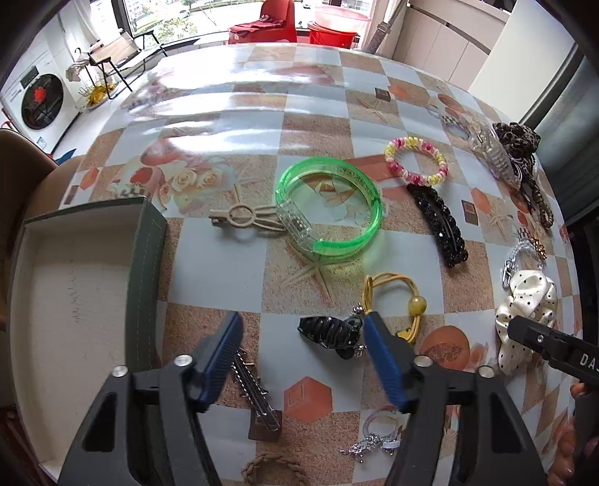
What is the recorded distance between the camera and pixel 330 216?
0.164 m

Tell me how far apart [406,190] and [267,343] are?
0.162m

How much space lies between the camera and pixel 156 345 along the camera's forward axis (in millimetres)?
124

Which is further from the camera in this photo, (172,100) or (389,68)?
(389,68)

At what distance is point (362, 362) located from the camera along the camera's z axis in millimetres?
132

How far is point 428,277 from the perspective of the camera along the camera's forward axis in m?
0.154

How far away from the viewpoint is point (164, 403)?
0.050 meters

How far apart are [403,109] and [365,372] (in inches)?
11.12

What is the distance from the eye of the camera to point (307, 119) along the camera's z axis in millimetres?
199

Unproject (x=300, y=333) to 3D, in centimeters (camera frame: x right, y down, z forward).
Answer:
(-0.1, 4.8, 13.6)

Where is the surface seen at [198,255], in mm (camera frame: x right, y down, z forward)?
(-71, 0, 148)

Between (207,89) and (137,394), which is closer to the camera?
(137,394)

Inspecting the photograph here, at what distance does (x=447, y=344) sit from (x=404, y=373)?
0.337 ft

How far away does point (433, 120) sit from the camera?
22.3 centimetres

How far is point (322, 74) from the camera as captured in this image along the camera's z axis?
227 millimetres

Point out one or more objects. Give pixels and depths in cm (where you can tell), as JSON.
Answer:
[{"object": "black beaded barrette", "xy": [440, 224], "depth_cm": 16.0}, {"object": "braided tie", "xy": [273, 467]}, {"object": "silver toothed clip", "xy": [254, 396], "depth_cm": 11.6}, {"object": "open green box", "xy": [75, 292]}, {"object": "green bangle", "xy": [330, 209]}, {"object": "beige clip", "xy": [243, 221], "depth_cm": 15.6}]

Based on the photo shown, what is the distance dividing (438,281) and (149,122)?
0.335 meters

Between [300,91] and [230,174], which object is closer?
[230,174]
